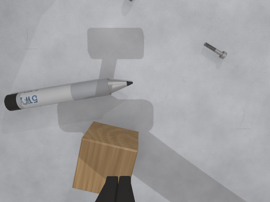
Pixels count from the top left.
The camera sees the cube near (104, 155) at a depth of 0.20 m.
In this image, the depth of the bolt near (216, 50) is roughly 0.23 m.
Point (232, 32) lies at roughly 0.23 m from the camera.
